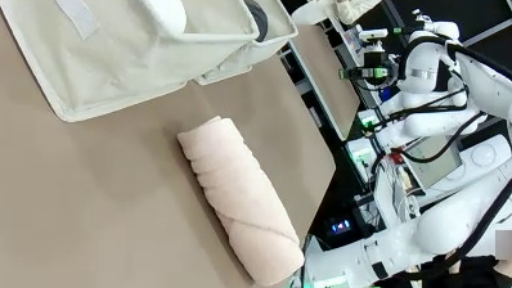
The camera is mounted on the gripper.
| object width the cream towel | 3in |
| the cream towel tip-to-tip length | 8in |
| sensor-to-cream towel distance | 21in |
